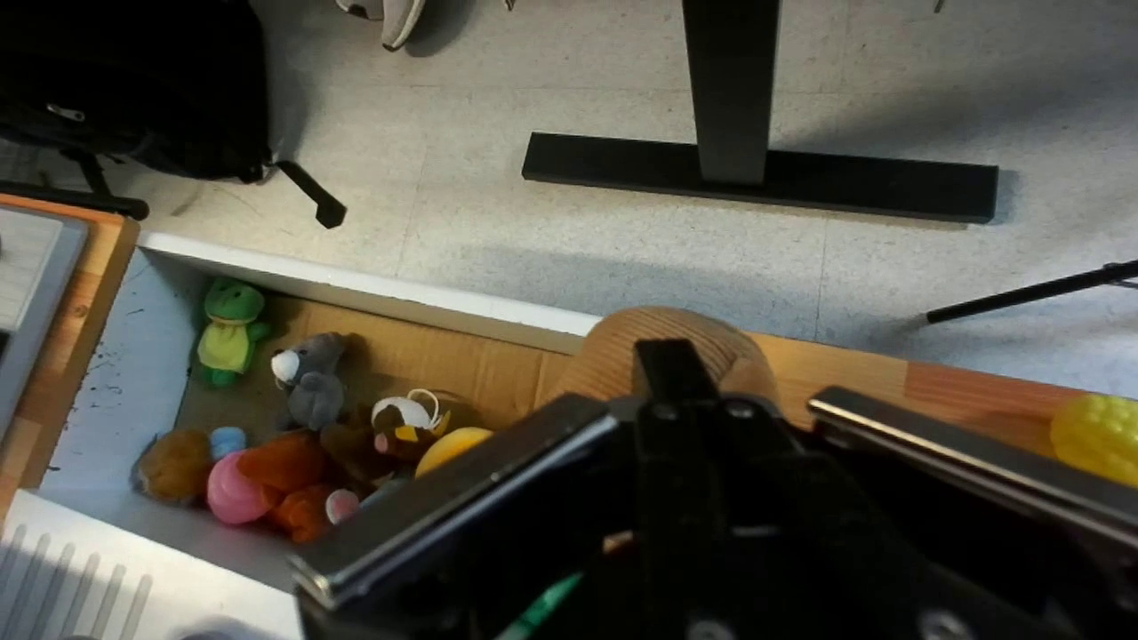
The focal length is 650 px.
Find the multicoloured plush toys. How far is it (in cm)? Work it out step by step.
Location: (283, 464)
Edge pixels: (211, 509), (322, 480)
Size in pixels = √((322 - 211)² + (509 - 480)²) = 115 px
Real size ≈ 7.2 cm
Depth = focal length · real size / size in pixels = 650 · 7.2 / 115 = 40.7 cm
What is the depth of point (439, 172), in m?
1.028
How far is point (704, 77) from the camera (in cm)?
66.0
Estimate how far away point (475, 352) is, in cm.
41.7
